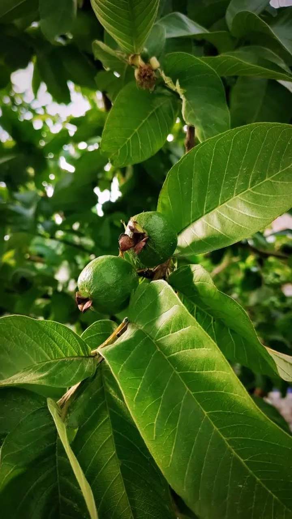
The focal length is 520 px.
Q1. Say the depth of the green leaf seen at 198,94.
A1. 30.9 centimetres

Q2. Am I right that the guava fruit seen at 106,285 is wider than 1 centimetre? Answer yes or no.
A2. Yes

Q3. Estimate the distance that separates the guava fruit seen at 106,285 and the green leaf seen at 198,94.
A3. 13.8 centimetres

